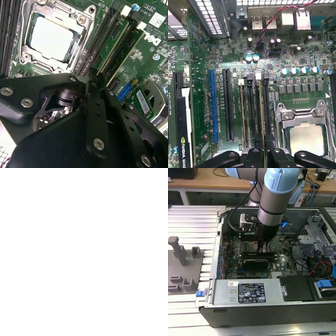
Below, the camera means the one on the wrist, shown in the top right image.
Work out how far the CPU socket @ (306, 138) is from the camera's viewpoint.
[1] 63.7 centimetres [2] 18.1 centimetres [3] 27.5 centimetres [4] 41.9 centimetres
[2]

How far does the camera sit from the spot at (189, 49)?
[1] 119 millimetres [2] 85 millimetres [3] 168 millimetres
[1]

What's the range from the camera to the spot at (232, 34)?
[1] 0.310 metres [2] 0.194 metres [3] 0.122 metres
[2]

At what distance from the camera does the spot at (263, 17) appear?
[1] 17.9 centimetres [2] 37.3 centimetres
[1]

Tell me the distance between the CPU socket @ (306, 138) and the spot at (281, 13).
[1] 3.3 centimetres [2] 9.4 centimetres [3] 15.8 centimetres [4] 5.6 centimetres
[3]

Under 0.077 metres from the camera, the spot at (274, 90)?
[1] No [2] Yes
[1]

